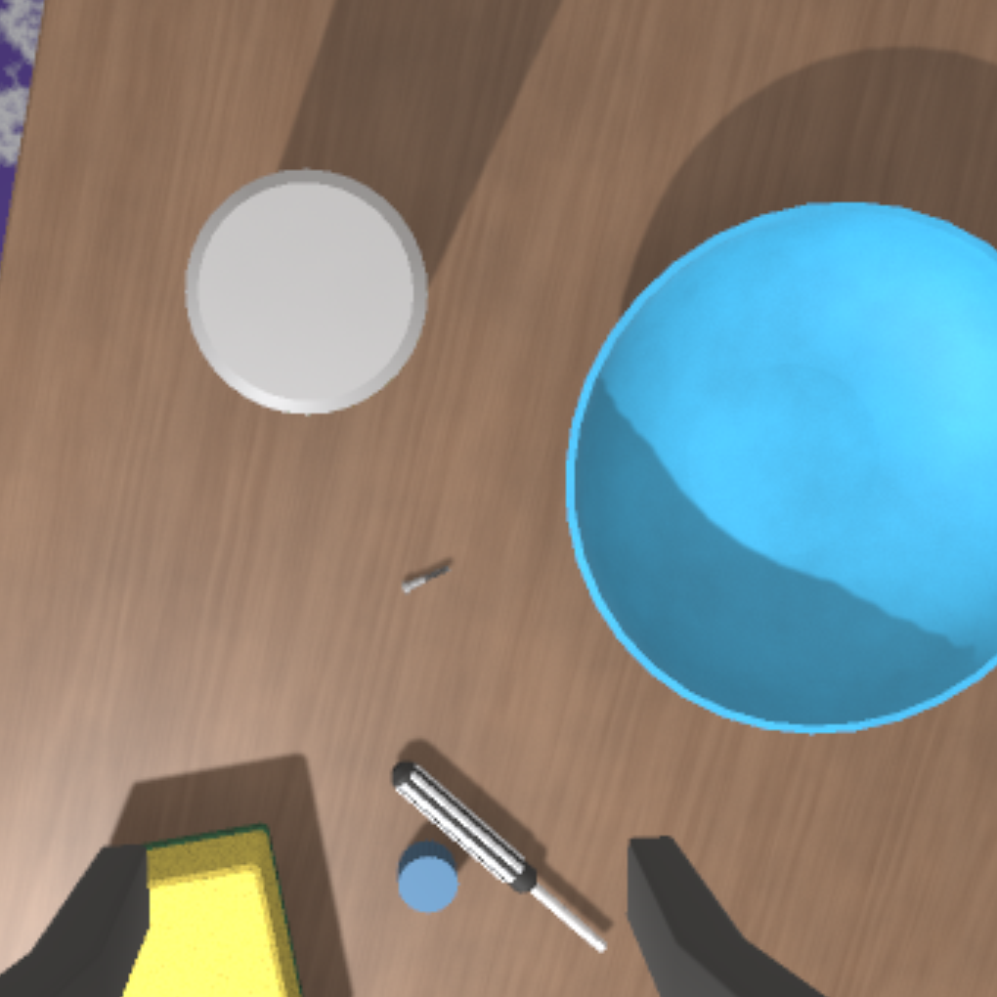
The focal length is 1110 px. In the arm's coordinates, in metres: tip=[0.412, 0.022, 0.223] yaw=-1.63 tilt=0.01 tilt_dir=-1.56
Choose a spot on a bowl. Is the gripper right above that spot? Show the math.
Bowl: pixel (831, 467)
Where the gripper would land: (380, 535)
Error right in the image ≈ 0.175 m
Error up in the image ≈ 0.024 m
Image right, in the arm's axes = (cos(yaw), sin(yaw)) = (cos(-1.63), sin(-1.63)) = (-0.059, -0.998)
Image up, in the arm's axes = (-sin(yaw), cos(yaw)) = (0.998, -0.059)
Move = error right × image right + error up × image up = 0.175 × (-0.059, -0.998) + 0.024 × (0.998, -0.059) = (0.014, -0.176) m
Goal = tip + move = (0.412, 0.022) + (0.014, -0.176) = (0.426, -0.154) m
Length of the move = √(0.014² + (-0.176)²) = 0.177 m
Lined up (within 0.02 m)? 0.177 ≥ 0.02, so no
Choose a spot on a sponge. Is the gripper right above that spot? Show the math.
Sponge: pixel (215, 928)
Where the gripper would land: (380, 535)
Error right in the image ≈ -0.064 m
Error up in the image ≈ -0.141 m
Image right, in the arm's axes = (cos(yaw), sin(yaw)) = (cos(-1.63), sin(-1.63)) = (-0.059, -0.998)
Image up, in the arm's axes = (-sin(yaw), cos(yaw)) = (0.998, -0.059)
Move = error right × image right + error up × image up = -0.064 × (-0.059, -0.998) + (-0.141) × (0.998, -0.059) = (-0.137, 0.072) m
Goal = tip + move = (0.412, 0.022) + (-0.137, 0.072) = (0.275, 0.094) m
Length of the move = √((-0.137)² + 0.072²) = 0.155 m
Lined up (within 0.02 m)? 0.155 ≥ 0.02, so no
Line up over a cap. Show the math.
Cap: pixel (426, 875)
Where the gripper would land: (380, 535)
Error right in the image ≈ 0.016 m
Error up in the image ≈ -0.134 m
Image right, in the arm's axes = (cos(yaw), sin(yaw)) = (cos(-1.63), sin(-1.63)) = (-0.059, -0.998)
Image up, in the arm's axes = (-sin(yaw), cos(yaw)) = (0.998, -0.059)
Move = error right × image right + error up × image up = 0.016 × (-0.059, -0.998) + (-0.134) × (0.998, -0.059) = (-0.135, -0.008) m
Goal = tip + move = (0.412, 0.022) + (-0.135, -0.008) = (0.277, 0.014) m
Length of the move = √((-0.135)² + (-0.008)²) = 0.135 m
Lined up before the move (within 0.02 m)? 0.135 ≥ 0.02, so no
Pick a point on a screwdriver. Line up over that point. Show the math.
Screwdriver: pixel (479, 840)
Where the gripper would land: (380, 535)
Error right in the image ≈ 0.037 m
Error up in the image ≈ -0.121 m
Image right, in the arm's axes = (cos(yaw), sin(yaw)) = (cos(-1.63), sin(-1.63)) = (-0.059, -0.998)
Image up, in the arm's axes = (-sin(yaw), cos(yaw)) = (0.998, -0.059)
Move = error right × image right + error up × image up = 0.037 × (-0.059, -0.998) + (-0.121) × (0.998, -0.059) = (-0.123, -0.030) m
Goal = tip + move = (0.412, 0.022) + (-0.123, -0.030) = (0.289, -0.008) m
Length of the move = √((-0.123)² + (-0.030)²) = 0.127 m
Lined up before the move (within 0.02 m)? 0.127 ≥ 0.02, so no
